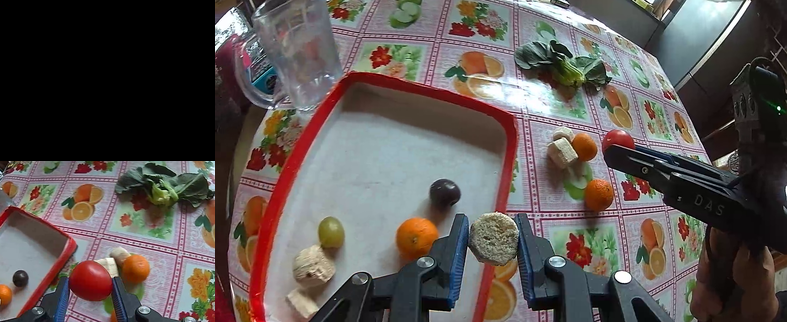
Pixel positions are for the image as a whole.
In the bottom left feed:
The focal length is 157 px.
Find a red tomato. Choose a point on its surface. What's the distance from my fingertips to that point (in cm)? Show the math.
Where the fingertips would meet: pixel (90, 283), depth ≈ 12.9 cm
Red tomato: pixel (91, 280), depth ≈ 10.8 cm
Ahead = object depth - fingertip depth = 10.8 - 12.9 = -2.1 cm
Right of the fingertips ≈ 0.0 cm
Down from the fingertips ≈ -0.8 cm
Total distance = sqrt(ahead^2 + right^2 + down^2) = sqrt((-2.1)^2 + 0.0^2 + (-0.8)^2) = 2.2 cm
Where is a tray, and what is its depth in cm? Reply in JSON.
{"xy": [47, 223], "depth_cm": 25.1}
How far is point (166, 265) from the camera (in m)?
0.190
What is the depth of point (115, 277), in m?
0.117
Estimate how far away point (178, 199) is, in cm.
22.3
